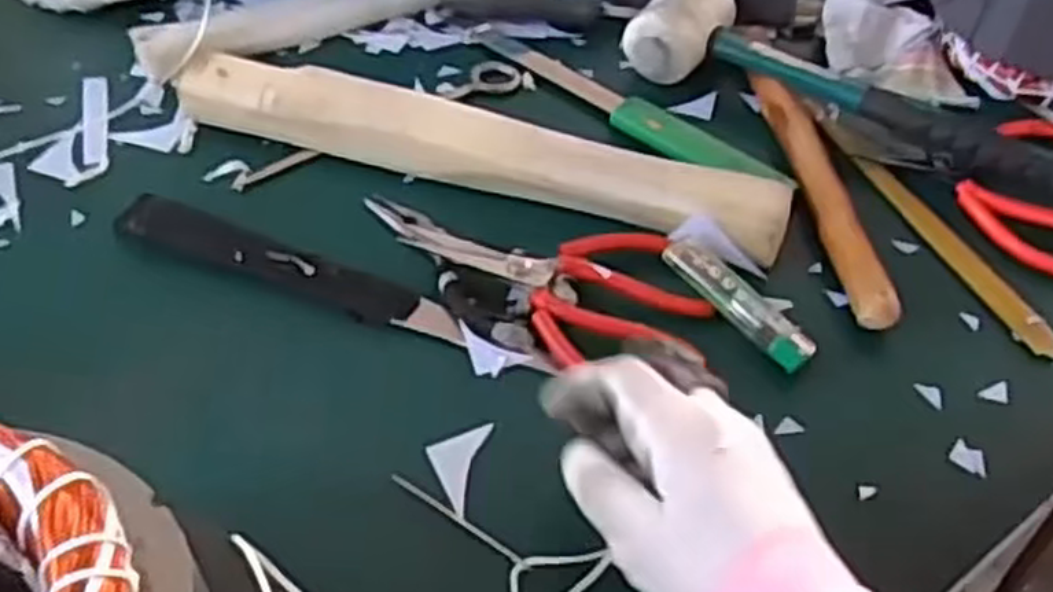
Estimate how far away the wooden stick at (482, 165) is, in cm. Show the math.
Opposite edges: (182, 75), (785, 227)
Actual size across the line of sight ≈ 33.1 cm
Size in pixels = √((785 − 182)² + (227 − 75)²) = 622 px
Focal length ≈ 1020 px
Depth = focal length × actual size / size in pixels = 1020 × 33.1 / 622 = 54.3 cm
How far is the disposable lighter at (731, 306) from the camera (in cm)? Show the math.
Opposite edges: (671, 242), (806, 362)
Actual size across the line of sight ≈ 8.8 cm
Size in pixels = √((806 − 671)² + (362 − 242)²) = 181 px
Depth = focal length × actual size / size in pixels = 1020 × 8.8 / 181 = 49.6 cm
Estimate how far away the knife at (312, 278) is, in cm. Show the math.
Opposite edges: (125, 210), (465, 338)
Actual size across the line of sight ≈ 17.5 cm
Size in pixels = √((465 − 125)² + (338 − 210)²) = 363 px
Depth = focal length × actual size / size in pixels = 1020 × 17.5 / 363 = 49.2 cm
